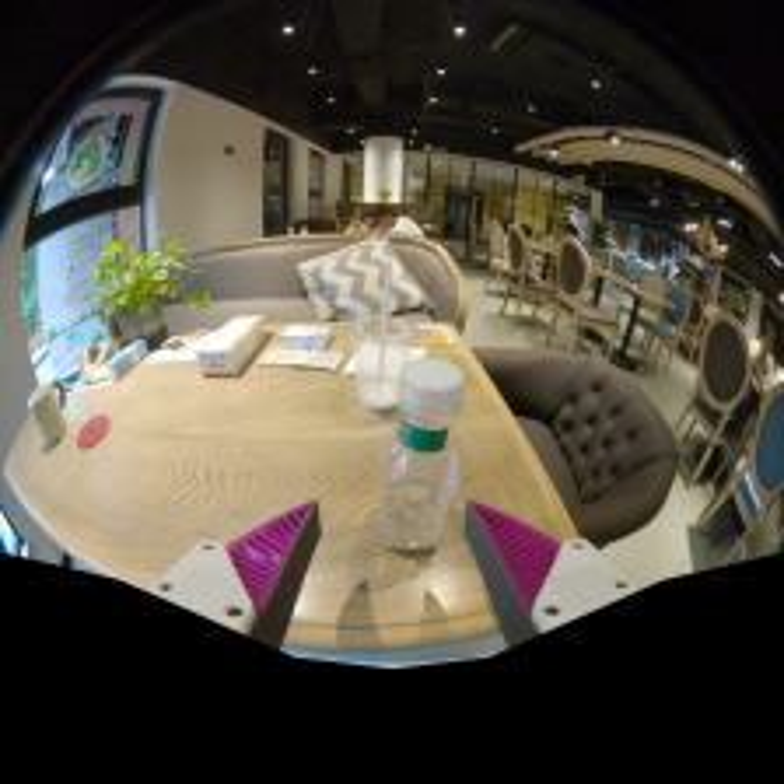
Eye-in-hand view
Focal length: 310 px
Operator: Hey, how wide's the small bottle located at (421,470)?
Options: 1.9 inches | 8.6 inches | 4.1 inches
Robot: 1.9 inches
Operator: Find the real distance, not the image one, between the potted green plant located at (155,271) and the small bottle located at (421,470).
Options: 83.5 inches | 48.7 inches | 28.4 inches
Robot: 28.4 inches
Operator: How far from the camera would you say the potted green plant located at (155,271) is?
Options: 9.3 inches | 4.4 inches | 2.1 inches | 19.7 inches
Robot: 19.7 inches
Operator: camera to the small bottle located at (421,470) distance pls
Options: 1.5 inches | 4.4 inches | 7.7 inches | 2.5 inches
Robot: 7.7 inches
